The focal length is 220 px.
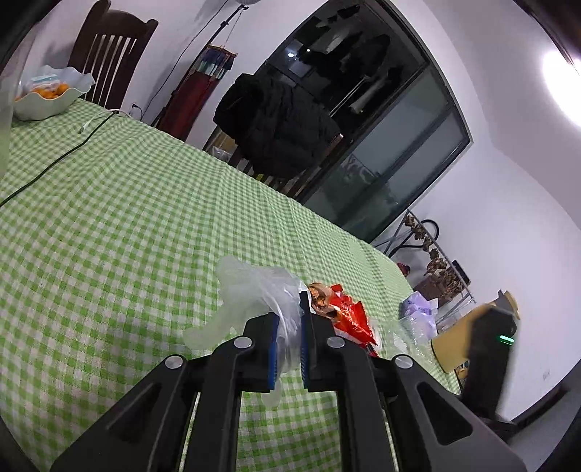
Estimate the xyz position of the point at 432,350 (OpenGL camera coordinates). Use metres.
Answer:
(0.440, -0.324, -0.517)

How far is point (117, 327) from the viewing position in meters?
0.128

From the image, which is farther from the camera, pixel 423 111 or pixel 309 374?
pixel 423 111

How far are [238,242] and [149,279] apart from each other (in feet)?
0.473

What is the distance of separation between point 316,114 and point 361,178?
4.978 ft

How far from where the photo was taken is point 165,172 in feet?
0.961

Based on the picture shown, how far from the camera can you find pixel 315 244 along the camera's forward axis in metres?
0.463

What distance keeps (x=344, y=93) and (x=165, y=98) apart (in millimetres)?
2455

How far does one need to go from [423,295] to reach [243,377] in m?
2.588

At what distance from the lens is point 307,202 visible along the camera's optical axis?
7.618ft

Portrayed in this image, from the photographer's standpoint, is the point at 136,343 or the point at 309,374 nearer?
the point at 309,374

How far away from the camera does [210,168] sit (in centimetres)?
39.3

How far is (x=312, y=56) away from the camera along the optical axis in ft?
7.818

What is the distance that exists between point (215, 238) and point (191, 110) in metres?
1.289

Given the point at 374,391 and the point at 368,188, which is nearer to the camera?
the point at 374,391

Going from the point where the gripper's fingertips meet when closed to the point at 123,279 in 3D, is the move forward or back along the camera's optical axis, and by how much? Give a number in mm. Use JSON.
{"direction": "forward", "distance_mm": 26}

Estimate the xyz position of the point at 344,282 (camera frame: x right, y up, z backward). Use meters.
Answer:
(0.113, -0.076, -0.432)

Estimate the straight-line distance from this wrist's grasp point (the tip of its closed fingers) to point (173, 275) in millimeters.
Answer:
131

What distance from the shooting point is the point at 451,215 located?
2364mm

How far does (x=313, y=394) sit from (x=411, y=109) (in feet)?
7.863

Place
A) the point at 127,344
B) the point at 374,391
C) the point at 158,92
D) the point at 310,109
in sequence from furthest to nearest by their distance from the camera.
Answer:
the point at 158,92 > the point at 310,109 > the point at 127,344 > the point at 374,391

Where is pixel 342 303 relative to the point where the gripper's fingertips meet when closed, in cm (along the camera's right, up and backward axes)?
(7.7, -4.8, -16.9)

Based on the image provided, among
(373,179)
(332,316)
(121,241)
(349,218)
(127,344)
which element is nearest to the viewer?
(127,344)

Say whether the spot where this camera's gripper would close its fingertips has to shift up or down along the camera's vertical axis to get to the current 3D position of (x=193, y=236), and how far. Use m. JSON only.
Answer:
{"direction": "up", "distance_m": 0.044}

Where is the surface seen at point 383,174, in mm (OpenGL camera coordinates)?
(1042, 756, -2179)

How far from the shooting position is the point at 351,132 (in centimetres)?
192.4

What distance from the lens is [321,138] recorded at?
88.5 centimetres
